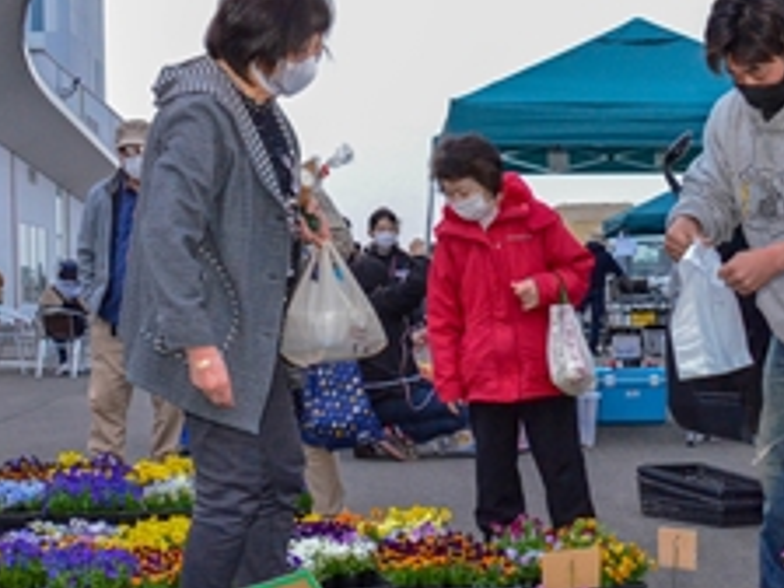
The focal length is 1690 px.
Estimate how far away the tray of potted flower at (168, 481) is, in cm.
794.5
